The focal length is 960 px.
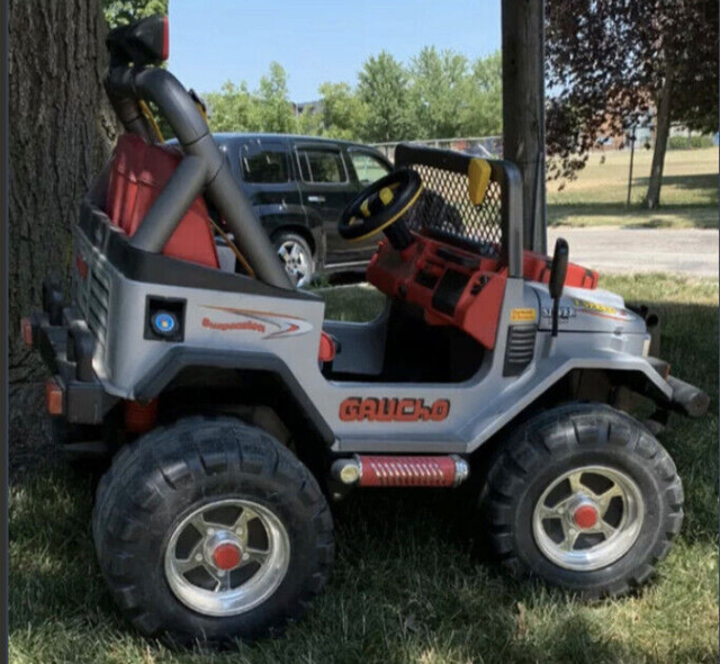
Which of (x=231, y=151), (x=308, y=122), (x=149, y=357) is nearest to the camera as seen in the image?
(x=149, y=357)

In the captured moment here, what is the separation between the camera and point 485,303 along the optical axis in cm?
305

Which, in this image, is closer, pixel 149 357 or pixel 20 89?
pixel 149 357

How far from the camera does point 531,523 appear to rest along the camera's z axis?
10.1 ft

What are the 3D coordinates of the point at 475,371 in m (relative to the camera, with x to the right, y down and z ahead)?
(0.39, 0.13, 3.26)

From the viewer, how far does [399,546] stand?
3377mm

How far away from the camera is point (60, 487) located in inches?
150

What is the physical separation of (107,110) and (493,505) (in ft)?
8.06

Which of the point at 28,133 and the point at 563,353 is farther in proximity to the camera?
the point at 28,133

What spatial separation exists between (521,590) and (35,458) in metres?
2.13

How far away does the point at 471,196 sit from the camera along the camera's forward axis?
3.07 meters

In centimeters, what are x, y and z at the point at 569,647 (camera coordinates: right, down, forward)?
(61, 92, 280)

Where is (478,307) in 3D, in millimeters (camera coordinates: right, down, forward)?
(376, -77, 3053)

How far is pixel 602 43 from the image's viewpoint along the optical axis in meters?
8.32

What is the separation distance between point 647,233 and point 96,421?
572 inches

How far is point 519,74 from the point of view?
5.50 metres

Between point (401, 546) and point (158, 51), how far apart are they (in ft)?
5.98

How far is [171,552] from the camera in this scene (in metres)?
2.71

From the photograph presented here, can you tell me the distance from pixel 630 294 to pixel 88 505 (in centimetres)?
604

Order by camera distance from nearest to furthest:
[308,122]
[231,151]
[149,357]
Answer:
[149,357] → [231,151] → [308,122]

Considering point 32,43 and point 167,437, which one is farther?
point 32,43

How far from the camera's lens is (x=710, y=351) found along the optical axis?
19.9 feet

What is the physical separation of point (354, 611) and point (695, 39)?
22.7 feet
